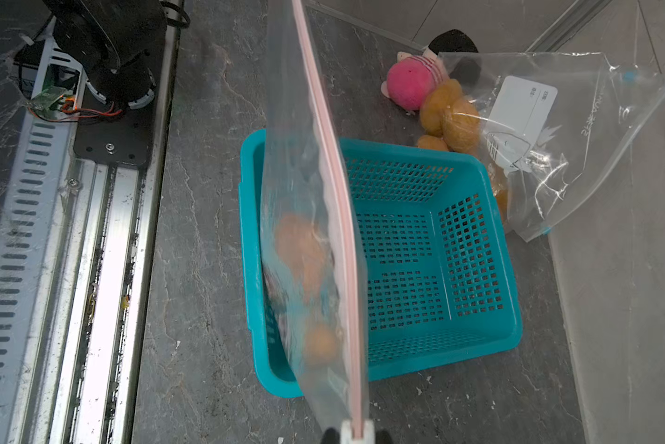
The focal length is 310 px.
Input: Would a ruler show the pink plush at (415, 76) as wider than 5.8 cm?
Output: Yes.
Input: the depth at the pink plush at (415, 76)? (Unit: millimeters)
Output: The pink plush at (415, 76) sits about 521 mm away.
